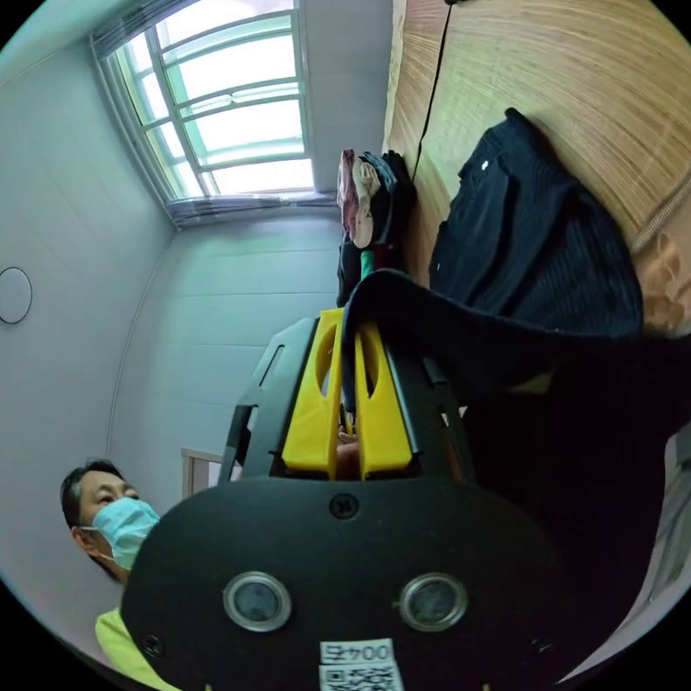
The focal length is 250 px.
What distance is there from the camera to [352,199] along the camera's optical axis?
73.6 centimetres

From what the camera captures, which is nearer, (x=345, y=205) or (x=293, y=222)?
(x=345, y=205)

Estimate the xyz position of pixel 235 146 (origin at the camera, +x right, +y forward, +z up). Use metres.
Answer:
(-1.138, 1.815, 1.972)

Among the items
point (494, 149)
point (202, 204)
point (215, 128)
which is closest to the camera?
point (494, 149)

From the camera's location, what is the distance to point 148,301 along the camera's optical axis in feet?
7.13

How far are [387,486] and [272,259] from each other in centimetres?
248.7

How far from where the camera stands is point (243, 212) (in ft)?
7.69

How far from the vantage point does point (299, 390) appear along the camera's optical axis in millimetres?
80

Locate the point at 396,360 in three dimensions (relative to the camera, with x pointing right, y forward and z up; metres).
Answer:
(0.019, 0.088, -0.006)

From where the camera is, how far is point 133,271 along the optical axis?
1965 millimetres

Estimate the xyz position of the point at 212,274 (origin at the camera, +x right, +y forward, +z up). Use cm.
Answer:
(-137.1, 224.0, 70.8)

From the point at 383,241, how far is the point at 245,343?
151.4 centimetres

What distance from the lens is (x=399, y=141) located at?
815mm

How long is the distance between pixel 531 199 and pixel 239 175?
2.86 metres

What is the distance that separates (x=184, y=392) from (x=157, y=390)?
332 millimetres

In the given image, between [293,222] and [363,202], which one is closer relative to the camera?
[363,202]

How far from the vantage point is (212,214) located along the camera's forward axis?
90.97 inches

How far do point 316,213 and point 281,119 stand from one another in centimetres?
105.7

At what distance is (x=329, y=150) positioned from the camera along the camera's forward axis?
5.678ft

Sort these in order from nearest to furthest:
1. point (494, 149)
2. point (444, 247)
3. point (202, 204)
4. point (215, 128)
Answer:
1. point (494, 149)
2. point (444, 247)
3. point (215, 128)
4. point (202, 204)

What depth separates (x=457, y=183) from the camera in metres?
0.41

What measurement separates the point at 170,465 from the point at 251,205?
2629 millimetres
